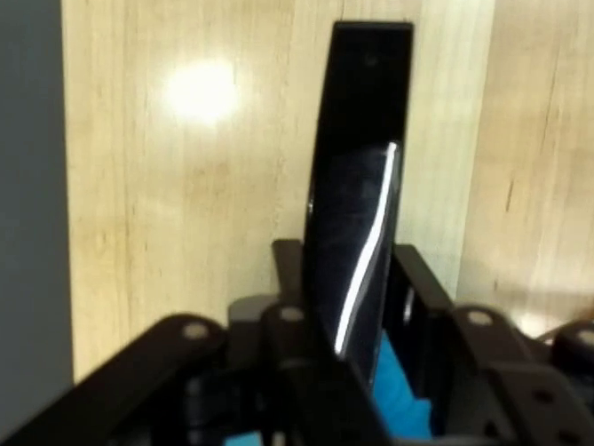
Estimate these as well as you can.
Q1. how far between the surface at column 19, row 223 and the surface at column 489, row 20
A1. It's about 161.7 cm.

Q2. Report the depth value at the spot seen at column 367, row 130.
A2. It's about 14.8 cm away.

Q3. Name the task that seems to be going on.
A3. Gripping or picking something up

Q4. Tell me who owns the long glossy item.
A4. I can't tell who owns it from a photo.

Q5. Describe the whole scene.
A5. A long, glossy black object lies between the dark fingers of a gripper, above a light wooden surface. A bright glare shows on the wood, and a plain dark grey area runs down the left side. Something bright blue is partly visible behind the gripper at the bottom.

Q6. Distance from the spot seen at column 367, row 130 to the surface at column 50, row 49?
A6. roughly 153.5 cm

